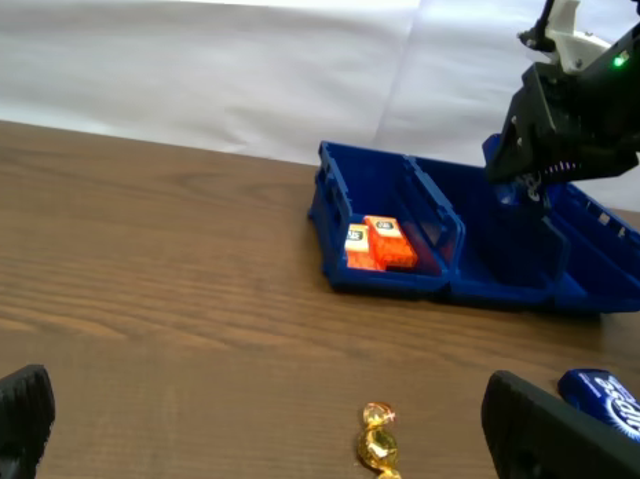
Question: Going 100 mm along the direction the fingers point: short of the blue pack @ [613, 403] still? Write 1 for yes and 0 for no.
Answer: 1

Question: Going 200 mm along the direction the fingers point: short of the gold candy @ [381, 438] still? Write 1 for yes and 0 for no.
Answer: 0

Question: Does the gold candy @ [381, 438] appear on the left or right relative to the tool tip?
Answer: right

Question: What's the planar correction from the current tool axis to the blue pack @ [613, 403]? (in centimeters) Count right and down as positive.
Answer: +23.3, +16.7

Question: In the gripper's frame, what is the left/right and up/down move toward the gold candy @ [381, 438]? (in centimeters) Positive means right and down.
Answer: +6.6, +15.4

